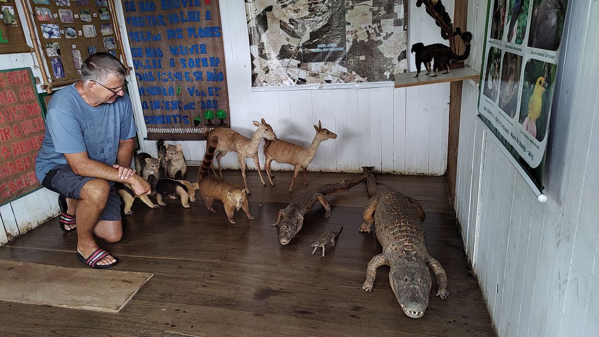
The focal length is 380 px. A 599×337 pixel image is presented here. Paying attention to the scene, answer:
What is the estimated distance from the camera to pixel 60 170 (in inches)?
119

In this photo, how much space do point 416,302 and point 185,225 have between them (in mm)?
2358

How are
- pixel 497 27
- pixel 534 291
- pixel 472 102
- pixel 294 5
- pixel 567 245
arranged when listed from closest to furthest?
pixel 567 245
pixel 534 291
pixel 497 27
pixel 472 102
pixel 294 5

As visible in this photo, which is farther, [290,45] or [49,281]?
[290,45]

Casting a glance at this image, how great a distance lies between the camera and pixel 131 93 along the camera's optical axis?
5168 millimetres

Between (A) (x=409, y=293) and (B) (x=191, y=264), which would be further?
(B) (x=191, y=264)

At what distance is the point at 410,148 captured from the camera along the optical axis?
4543mm

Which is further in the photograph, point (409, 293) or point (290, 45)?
point (290, 45)

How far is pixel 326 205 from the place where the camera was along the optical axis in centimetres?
366

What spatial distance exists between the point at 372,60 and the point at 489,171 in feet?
7.75

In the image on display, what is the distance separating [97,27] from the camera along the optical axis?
454cm

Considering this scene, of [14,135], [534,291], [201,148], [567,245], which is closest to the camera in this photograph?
[567,245]

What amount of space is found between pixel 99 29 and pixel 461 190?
14.5ft

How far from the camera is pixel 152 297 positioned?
261 cm

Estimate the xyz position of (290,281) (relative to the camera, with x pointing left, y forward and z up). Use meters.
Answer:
(0.06, 2.69, -0.80)

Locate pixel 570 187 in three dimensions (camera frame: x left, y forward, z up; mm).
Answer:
(-883, 1236, -63)

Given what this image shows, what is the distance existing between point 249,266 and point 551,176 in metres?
2.13

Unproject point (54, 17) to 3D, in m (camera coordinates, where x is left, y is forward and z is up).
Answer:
(2.55, 3.94, 1.57)

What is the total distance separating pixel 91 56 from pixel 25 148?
1.45 meters

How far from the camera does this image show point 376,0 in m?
4.05

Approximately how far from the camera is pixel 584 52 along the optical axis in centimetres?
115

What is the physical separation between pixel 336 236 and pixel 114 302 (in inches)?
68.7

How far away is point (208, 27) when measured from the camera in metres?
4.63
